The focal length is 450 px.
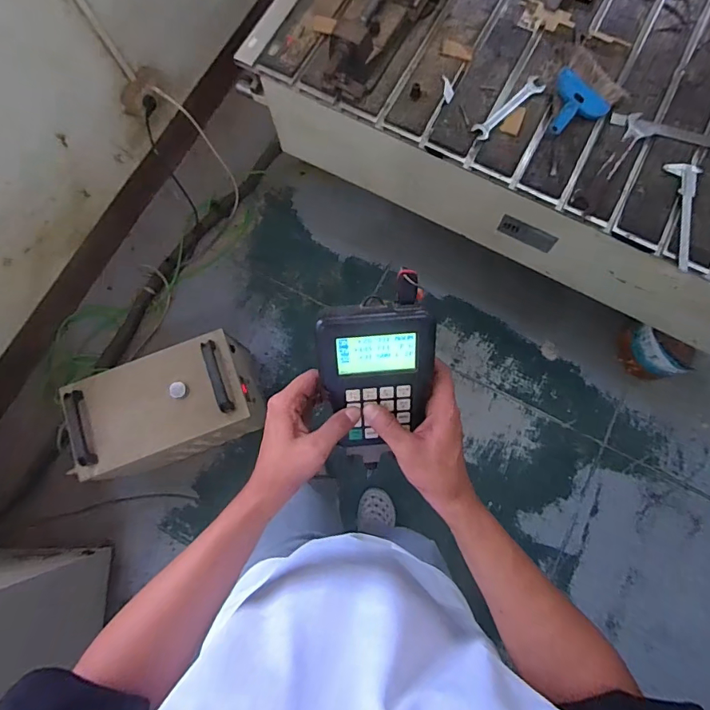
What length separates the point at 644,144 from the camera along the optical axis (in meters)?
0.861

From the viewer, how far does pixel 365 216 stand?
1.664 metres

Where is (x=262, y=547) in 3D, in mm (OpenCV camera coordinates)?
(-147, 306, 732)

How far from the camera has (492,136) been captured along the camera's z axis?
887mm

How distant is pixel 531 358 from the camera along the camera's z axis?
1.542 metres

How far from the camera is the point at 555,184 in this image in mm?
858

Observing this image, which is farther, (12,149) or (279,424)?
(12,149)

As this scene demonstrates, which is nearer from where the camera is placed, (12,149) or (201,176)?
(12,149)

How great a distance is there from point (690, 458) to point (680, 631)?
54.0cm

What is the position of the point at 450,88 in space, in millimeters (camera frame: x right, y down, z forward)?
(200, -555, 914)

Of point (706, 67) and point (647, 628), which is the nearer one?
point (706, 67)

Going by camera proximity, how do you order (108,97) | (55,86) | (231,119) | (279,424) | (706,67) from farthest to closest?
(231,119), (108,97), (55,86), (706,67), (279,424)

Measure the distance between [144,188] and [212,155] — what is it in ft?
0.899

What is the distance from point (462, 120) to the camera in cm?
89.3

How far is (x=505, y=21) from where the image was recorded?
94.5 cm

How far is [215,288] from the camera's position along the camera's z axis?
166.3 centimetres

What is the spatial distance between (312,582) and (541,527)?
1.215 m

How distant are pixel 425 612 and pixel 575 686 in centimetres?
13.8

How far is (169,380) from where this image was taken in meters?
1.234

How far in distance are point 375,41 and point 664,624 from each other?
1.831 meters

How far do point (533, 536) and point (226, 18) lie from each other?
210.6 cm

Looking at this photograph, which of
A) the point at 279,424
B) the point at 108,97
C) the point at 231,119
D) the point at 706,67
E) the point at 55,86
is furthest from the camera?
the point at 231,119

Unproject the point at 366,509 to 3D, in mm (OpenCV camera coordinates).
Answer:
(39, 482, 1419)
